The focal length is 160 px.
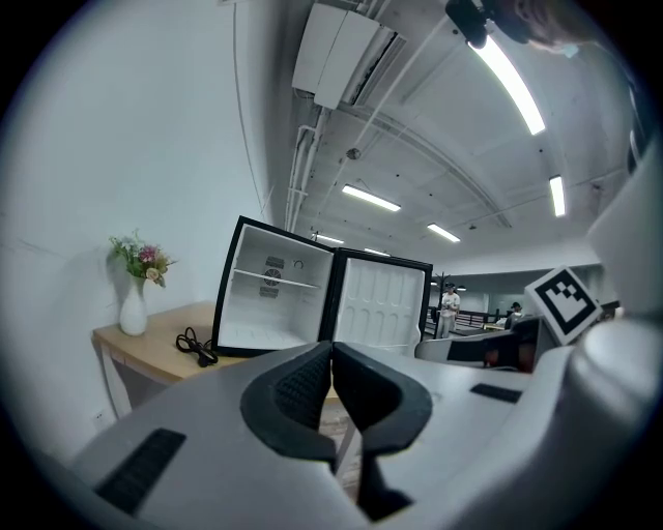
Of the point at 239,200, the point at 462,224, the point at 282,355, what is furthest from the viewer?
the point at 462,224

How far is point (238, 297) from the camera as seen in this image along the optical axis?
0.635m

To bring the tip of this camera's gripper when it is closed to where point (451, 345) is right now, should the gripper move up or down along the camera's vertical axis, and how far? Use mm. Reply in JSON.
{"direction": "down", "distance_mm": 22}

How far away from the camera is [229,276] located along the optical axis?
0.448 metres

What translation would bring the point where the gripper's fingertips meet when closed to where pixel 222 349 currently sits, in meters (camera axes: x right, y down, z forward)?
(-0.370, 0.226, 0.310)

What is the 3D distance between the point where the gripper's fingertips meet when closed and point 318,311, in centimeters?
56.0

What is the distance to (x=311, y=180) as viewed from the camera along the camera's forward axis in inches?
147.22

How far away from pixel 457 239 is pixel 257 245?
4.961 meters

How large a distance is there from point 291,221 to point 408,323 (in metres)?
4.177

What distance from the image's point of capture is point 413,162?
2.545 m

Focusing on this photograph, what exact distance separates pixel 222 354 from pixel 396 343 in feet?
2.153

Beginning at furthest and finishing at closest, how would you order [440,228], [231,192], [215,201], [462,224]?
[462,224], [440,228], [231,192], [215,201]

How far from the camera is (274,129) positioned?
63.80 inches

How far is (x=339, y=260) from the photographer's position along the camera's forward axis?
632 mm

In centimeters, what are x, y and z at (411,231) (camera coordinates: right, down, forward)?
(283.0, -119.7, 508.3)

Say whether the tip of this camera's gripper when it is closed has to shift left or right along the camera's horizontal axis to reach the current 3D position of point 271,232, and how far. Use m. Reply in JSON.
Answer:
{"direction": "left", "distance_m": 0.219}

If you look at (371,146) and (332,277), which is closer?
(332,277)

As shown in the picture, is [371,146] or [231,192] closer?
[231,192]

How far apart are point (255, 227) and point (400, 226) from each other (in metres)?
5.405

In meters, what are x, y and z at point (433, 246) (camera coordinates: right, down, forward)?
(3.729, -0.673, 5.097)

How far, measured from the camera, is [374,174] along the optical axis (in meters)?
3.168

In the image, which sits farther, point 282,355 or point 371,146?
point 371,146

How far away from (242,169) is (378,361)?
1.796m

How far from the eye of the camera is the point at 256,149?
4.576 ft

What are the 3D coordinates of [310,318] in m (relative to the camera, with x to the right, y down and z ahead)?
(-0.095, 0.241, 0.683)

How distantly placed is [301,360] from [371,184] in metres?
4.109

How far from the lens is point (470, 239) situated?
13.376 ft
